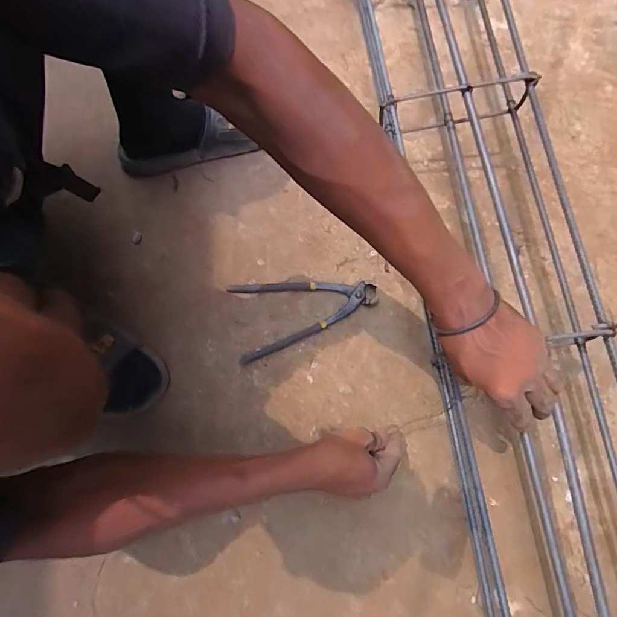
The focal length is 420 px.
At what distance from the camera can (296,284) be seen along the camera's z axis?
611 millimetres

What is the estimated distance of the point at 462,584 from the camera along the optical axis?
0.533 meters

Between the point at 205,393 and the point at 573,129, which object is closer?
the point at 205,393

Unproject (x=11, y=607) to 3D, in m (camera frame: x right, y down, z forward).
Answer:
(-0.370, 0.373, 0.522)

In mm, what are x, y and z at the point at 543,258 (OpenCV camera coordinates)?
(347, -74, 618)

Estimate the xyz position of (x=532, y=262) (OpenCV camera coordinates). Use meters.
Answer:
(0.330, -0.068, 0.618)

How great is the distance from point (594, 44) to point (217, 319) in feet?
2.510

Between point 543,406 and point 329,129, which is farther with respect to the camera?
point 543,406

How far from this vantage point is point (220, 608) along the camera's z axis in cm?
52.1

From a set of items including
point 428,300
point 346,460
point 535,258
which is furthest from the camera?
point 535,258

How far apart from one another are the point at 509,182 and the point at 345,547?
580 millimetres

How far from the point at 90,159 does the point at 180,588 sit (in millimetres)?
641

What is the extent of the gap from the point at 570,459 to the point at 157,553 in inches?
19.78

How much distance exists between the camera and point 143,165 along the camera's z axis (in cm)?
64.4

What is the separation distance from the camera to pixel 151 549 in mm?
540

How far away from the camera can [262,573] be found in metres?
0.533

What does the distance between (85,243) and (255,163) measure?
0.929 ft

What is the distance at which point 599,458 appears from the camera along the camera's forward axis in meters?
0.559

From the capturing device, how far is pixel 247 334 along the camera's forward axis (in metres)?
0.600

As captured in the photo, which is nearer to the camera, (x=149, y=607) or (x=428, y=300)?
(x=428, y=300)

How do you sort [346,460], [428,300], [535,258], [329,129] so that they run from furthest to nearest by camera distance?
[535,258] → [346,460] → [428,300] → [329,129]

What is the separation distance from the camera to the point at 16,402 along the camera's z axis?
209 mm

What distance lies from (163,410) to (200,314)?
0.141 m
